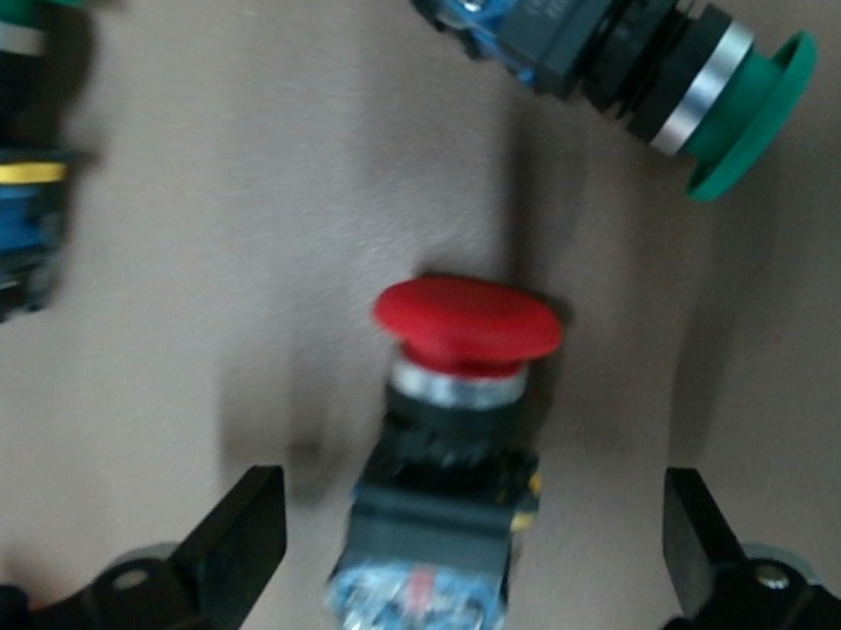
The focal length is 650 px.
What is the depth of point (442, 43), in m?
0.15
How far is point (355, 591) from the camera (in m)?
0.13
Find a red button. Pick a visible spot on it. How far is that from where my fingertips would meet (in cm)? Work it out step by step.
Where the fingertips would meet: at (475, 482), depth: about 16.4 cm
Red button: at (465, 334), depth: about 12.0 cm
Ahead = object depth - fingertip depth = 12.0 - 16.4 = -4.4 cm
Right of the fingertips: about 0.1 cm
Down from the fingertips: about -4.5 cm
Straight-line distance = sqrt(ahead^2 + right^2 + down^2) = sqrt((-4.4)^2 + 0.1^2 + (-4.5)^2) = 6.3 cm
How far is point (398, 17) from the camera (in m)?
0.15
